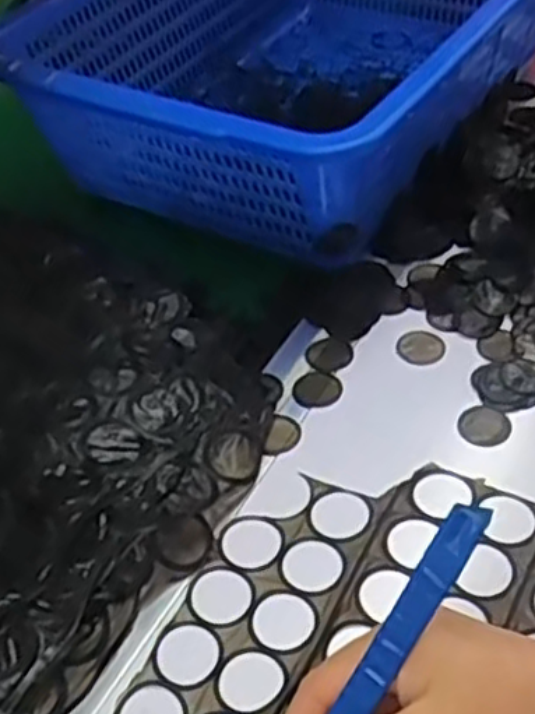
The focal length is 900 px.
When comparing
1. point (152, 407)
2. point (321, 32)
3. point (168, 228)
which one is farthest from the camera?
point (321, 32)

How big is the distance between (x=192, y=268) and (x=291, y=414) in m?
0.143

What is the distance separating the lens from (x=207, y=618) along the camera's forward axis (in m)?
0.409

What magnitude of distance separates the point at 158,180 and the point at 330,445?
22.2 centimetres

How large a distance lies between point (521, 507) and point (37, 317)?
0.921 ft

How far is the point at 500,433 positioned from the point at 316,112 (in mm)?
355

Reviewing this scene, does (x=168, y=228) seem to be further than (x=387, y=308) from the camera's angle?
Yes

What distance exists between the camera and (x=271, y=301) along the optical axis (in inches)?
22.19

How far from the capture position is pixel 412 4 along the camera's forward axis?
0.783 metres

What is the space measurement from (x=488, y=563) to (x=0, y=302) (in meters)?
0.317

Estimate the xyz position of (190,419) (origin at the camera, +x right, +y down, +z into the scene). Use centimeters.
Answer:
(-4.0, 3.3, 46.8)

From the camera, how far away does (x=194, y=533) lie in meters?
0.442

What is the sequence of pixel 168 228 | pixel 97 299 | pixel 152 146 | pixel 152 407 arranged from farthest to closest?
pixel 168 228 → pixel 152 146 → pixel 97 299 → pixel 152 407

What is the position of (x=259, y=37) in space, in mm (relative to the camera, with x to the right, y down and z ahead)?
(-6, -270, 800)

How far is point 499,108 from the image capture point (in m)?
0.669

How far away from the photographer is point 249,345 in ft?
1.753

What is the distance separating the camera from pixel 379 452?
47.5cm

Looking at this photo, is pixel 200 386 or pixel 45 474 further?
pixel 200 386

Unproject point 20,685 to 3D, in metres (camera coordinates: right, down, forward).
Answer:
(-0.105, 0.139, 0.372)

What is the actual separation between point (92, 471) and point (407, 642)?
0.182 meters

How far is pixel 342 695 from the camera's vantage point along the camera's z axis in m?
0.330

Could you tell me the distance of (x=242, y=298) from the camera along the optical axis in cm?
56.7

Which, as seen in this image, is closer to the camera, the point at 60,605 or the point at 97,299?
the point at 60,605
